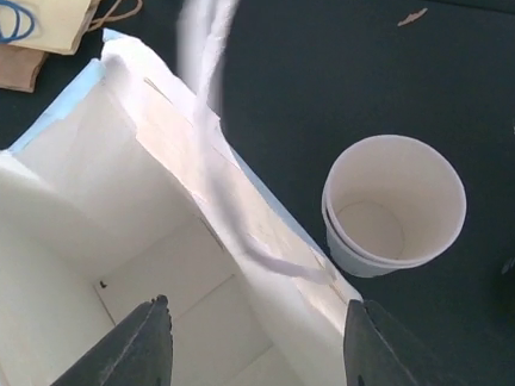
What left-right shift would put the TCP in line with the bag at (144,235)? (Unit: cm) -> left 8.7 cm
How far is the bag at (144,235) beyond where the jaws currently end, along the gripper axis? (Unit: cm) -> about 24.0 cm
